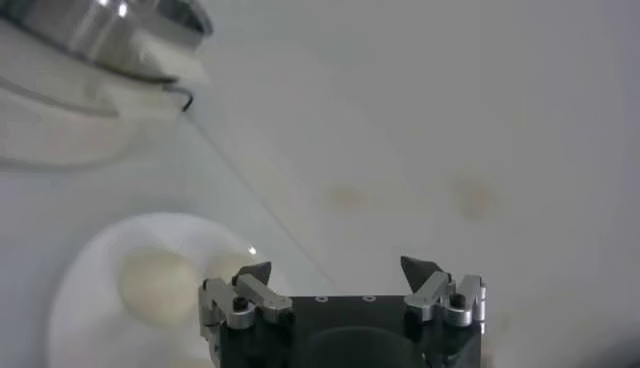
(1) which is nearer, the surface at (225, 224) or the surface at (293, 36)
Solution: The surface at (225, 224)
(2) distance from the surface at (264, 128) to the surface at (542, 264)? (Unit: centimetres)
Solution: 55.3 centimetres
(3) Guess how far the surface at (264, 128) is from the lens. (Unit: centimetres)
Solution: 64.7 centimetres
(4) Between the surface at (225, 224) and the surface at (500, 109), how far is it? (Unit: centimetres)
Solution: 48.3 centimetres
(5) Camera-to-surface at (500, 109) range? (Unit: centimetres)
Solution: 53.4 centimetres
(6) What is the distance between the camera and the surface at (542, 264)? (Unit: centimetres)
Solution: 55.1 centimetres
